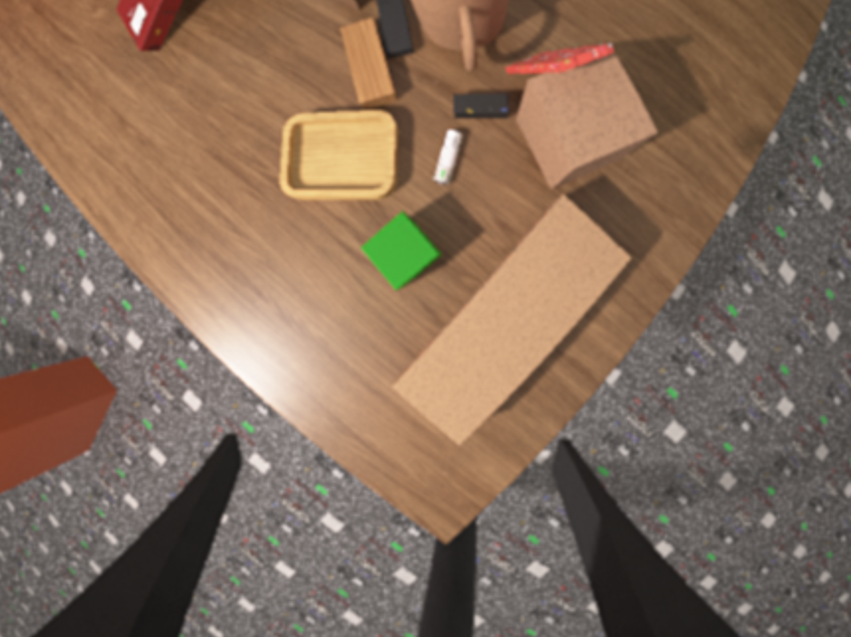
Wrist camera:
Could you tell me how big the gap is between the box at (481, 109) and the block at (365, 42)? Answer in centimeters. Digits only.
5.6

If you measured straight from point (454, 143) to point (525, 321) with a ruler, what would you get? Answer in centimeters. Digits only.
17.5

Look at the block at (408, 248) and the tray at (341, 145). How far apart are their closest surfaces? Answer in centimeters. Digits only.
2.8

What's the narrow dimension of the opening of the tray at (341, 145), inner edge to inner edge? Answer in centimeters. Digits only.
7.0

